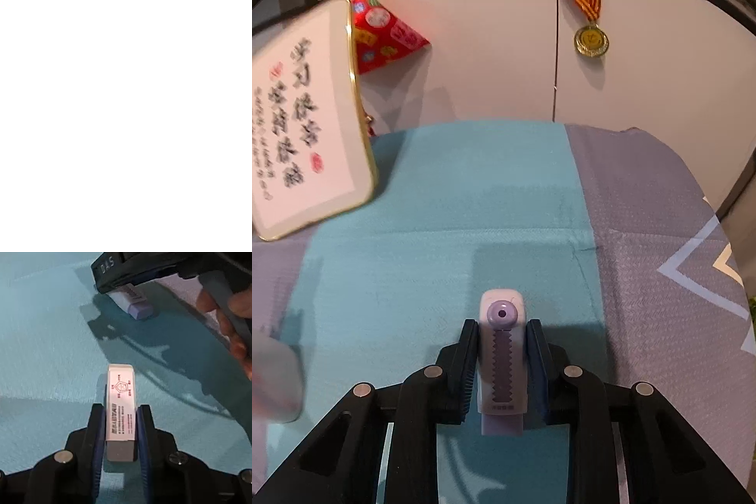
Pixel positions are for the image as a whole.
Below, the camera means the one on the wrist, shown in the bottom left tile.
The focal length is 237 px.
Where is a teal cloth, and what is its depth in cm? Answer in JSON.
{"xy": [46, 317], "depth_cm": 21.3}
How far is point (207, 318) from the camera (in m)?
0.244
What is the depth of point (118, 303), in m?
0.230
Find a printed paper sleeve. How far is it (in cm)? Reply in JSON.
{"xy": [120, 409], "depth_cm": 12.1}
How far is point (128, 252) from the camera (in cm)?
11.4
